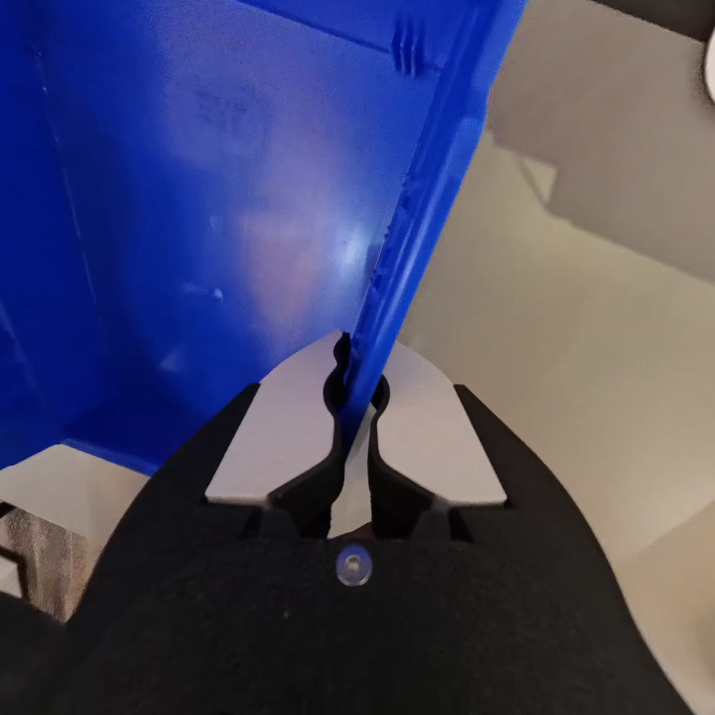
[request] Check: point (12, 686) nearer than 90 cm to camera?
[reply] yes
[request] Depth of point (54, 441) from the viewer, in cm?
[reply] Somewhere near 21.5 cm.
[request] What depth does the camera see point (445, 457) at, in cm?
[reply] The depth is 7.2 cm.
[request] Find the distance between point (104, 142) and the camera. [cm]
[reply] Depth: 15.8 cm.
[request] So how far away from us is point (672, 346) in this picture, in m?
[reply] Around 0.181 m.
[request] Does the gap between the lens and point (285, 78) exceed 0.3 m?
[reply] no
